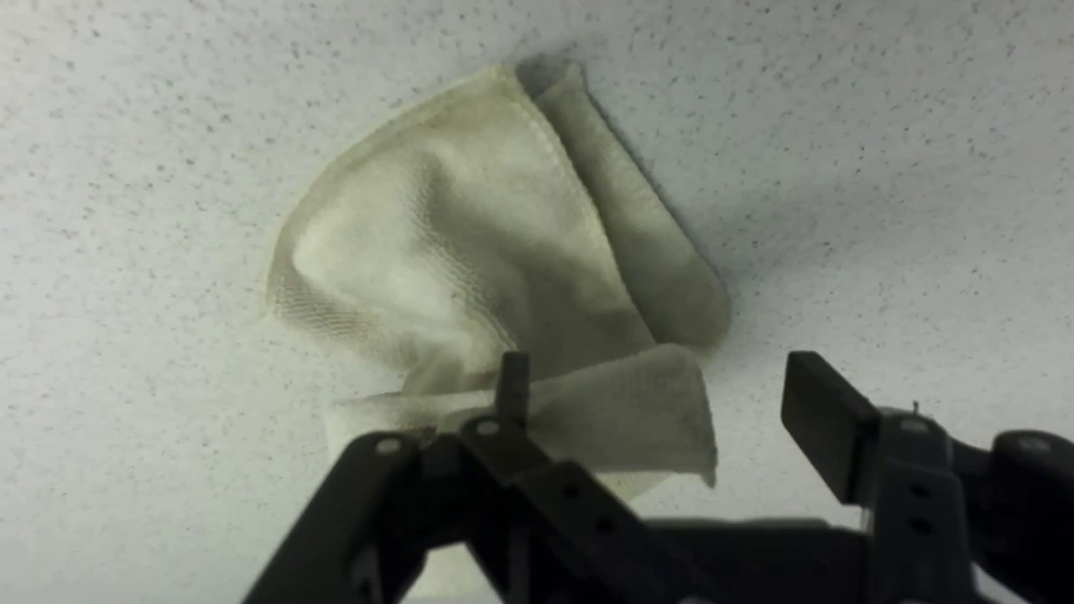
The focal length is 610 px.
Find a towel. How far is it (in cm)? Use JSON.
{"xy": [482, 240], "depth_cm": 21.1}
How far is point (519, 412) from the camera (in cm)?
13.1
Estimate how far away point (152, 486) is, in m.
0.306
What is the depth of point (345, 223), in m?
0.202
